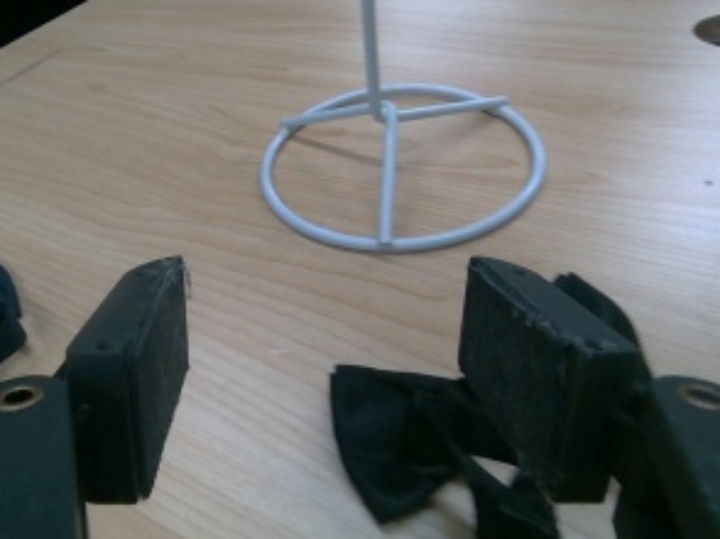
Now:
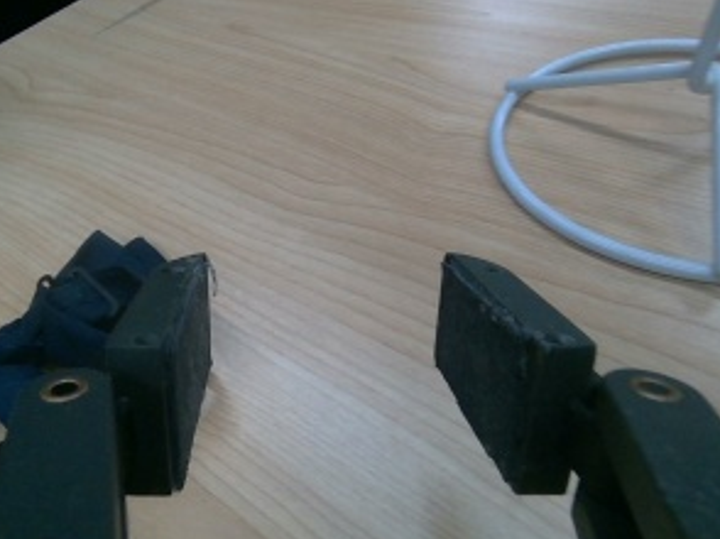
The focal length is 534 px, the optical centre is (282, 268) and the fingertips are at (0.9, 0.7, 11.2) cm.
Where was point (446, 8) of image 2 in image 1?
[258, 65]
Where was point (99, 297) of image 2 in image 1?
out of view
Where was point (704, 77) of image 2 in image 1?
[379, 112]
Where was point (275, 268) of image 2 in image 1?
[91, 270]
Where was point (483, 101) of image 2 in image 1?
[266, 136]
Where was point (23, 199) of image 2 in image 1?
out of view
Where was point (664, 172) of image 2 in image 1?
[375, 180]
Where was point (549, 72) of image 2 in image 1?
[314, 111]
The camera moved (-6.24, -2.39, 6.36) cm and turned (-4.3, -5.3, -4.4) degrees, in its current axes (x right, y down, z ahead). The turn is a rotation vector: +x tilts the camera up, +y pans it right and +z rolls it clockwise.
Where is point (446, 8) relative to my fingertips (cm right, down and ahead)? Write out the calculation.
Same point in image 1: (258, 65)
Lens distortion: small
With the camera's turn undone = (258, 65) rotated by (4.3, 5.3, 4.4) degrees = (325, 18)
Parallax in x = 325 - 446 = -121 px
Pixels from centre = 325 - 282 = 43 px
Depth = (focal length × move right - pixels from centre × move ahead) / parallax = (534 × (-6.24) - 43 × 6.36) / (-121) = (-3332.16 - 273.48) / (-121) = -3605.64 / (-121) = 29.8 cm
Right of the camera = (x - centre x) × depth / focal length = (446 - 282) × 29.8 / 534 = 9.2 cm
Down from the camera = (y - centre y) × depth / focal length = (8 - 268) × 29.8 / 534 = -14.5 cm
From the fingertips = (right, down, depth) - fingertips = (9.2, -14.5, 29.8) - (0.9, 0.7, 11.2) = (8.3, -15.2, 18.6) cm
Would closing now pinch that exact spot? no
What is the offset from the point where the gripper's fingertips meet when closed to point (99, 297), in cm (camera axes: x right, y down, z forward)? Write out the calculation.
Same point in image 1: out of view, so can't triangulate
Depth ≈ 17.4 cm
Right of the camera = (x - centre x) × depth / focal length = (99 - 282) × 17.4 / 534 = -6.0 cm
Down from the camera = (y - centre y) × depth / focal length = (297 - 268) × 17.4 / 534 = 0.9 cm
From the fingertips = (right, down, depth) - fingertips = (-6.0, 0.9, 17.4) - (0.9, 0.7, 11.2) = (-6.9, 0.2, 6.2) cm
Would closing now pinch that exact spot? no
